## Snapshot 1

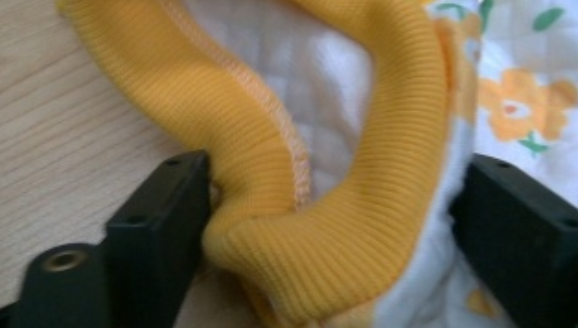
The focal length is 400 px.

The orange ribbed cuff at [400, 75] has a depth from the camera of three inches.
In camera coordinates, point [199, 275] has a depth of four inches.
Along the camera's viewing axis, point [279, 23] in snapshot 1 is four inches out.
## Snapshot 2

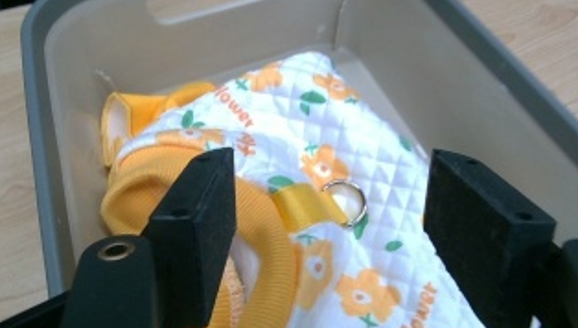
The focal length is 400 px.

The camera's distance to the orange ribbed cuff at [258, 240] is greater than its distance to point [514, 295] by three inches.
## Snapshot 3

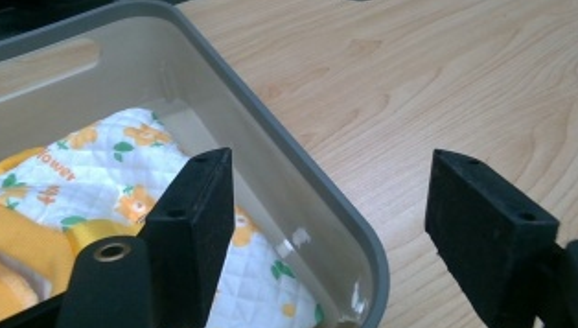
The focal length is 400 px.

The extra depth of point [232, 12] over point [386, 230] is six inches.
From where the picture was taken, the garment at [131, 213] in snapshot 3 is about ten inches away.
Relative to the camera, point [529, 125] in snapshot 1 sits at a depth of four inches.
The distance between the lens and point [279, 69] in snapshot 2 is nine inches.
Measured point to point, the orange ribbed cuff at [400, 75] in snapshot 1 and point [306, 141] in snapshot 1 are one inch apart.
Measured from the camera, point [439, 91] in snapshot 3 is thirteen inches away.
